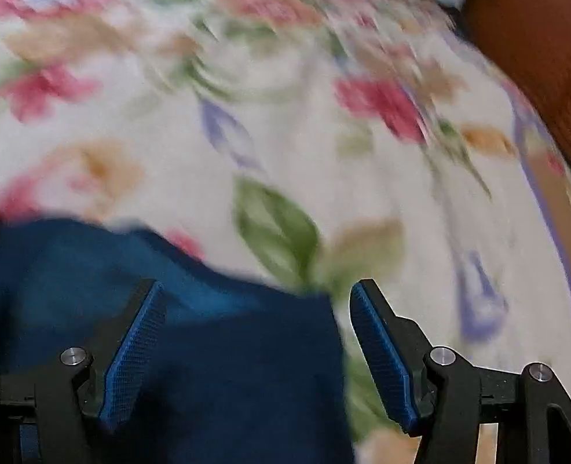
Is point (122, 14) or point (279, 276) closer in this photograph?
point (279, 276)

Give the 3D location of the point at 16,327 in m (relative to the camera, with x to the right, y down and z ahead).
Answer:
(-0.136, 0.054, 0.144)

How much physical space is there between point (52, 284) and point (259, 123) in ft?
0.74

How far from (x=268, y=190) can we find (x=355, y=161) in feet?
0.32

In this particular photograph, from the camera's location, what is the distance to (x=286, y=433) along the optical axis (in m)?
0.16

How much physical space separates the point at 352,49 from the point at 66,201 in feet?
1.52

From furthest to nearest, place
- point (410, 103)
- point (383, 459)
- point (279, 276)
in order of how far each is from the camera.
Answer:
point (410, 103)
point (279, 276)
point (383, 459)

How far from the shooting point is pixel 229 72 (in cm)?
35.8

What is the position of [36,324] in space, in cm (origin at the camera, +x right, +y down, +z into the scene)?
(-12.6, 5.2, 15.0)

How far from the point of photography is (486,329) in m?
0.26

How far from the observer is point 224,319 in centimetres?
18.9

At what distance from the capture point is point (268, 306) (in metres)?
0.21

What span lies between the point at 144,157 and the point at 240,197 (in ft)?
0.26

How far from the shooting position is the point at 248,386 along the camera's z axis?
0.17m

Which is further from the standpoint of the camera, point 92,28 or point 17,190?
point 92,28

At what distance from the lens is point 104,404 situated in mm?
63

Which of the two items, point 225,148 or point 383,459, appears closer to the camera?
point 383,459

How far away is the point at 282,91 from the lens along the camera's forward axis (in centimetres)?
36.5

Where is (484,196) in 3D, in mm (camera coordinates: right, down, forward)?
(227, -35, 367)

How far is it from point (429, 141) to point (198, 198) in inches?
11.08

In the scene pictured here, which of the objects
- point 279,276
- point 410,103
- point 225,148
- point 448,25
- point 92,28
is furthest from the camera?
point 448,25

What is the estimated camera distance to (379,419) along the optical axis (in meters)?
0.20

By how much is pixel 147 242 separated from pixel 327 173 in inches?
6.56
